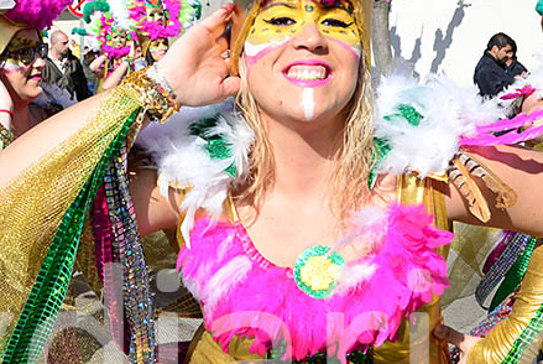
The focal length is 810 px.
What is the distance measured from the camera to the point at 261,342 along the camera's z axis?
178cm

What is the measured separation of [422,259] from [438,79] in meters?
0.50

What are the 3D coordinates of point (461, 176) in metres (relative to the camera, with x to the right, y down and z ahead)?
(0.42, -0.01, 1.80)

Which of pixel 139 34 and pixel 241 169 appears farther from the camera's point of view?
pixel 139 34

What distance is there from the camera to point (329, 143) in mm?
1916

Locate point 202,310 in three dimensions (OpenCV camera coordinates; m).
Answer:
(-0.17, 0.31, 2.02)

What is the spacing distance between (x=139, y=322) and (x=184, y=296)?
0.31 m

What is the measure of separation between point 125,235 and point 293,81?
0.53 m

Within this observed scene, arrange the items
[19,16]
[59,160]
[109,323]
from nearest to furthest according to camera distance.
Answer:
[59,160] → [109,323] → [19,16]

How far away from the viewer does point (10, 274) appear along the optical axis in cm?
184

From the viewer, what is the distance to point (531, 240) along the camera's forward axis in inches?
93.5

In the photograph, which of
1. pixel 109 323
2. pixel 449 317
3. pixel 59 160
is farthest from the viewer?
pixel 449 317

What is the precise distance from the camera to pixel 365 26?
1839 mm

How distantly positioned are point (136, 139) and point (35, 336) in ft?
1.67

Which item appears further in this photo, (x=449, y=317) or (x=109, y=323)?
(x=449, y=317)

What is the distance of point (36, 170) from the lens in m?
1.67

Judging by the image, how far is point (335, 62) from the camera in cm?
175

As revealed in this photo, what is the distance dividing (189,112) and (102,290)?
0.48 m

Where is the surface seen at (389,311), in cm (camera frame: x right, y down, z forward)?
(25, 27, 175)

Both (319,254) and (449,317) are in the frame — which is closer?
(319,254)

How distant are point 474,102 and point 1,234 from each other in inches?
44.1

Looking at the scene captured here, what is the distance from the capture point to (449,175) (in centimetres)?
183

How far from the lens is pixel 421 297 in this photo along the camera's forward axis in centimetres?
181
